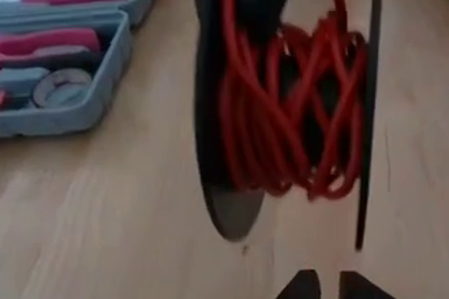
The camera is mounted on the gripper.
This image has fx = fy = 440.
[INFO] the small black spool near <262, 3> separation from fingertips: 0.07 m
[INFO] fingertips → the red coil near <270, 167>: 0.03 m
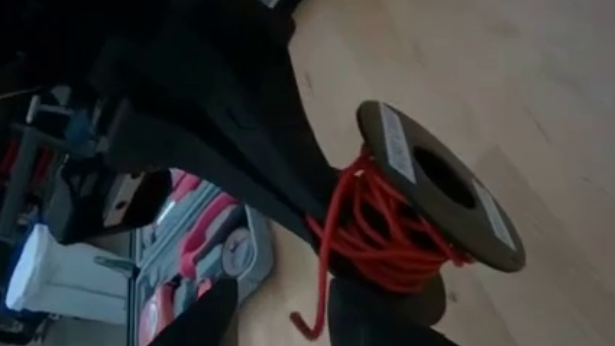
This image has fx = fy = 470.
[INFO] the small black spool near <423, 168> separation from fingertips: 0.07 m
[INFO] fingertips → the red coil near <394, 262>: 0.04 m
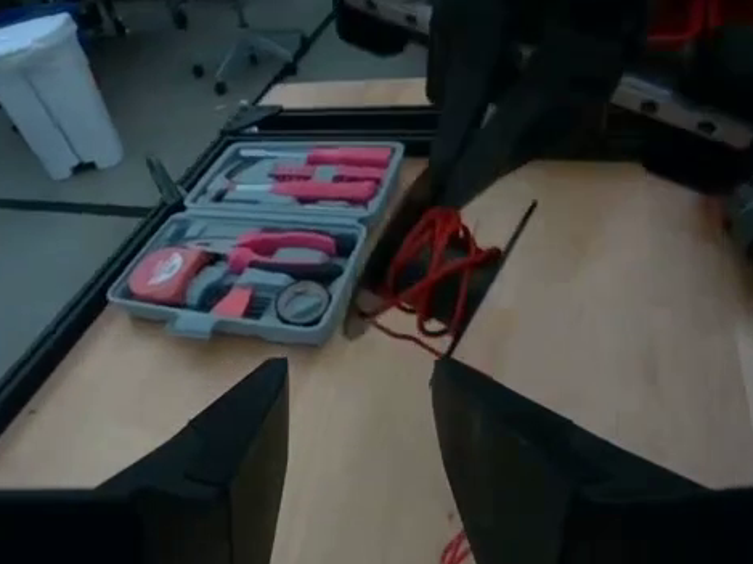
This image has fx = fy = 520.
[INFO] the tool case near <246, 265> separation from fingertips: 0.34 m
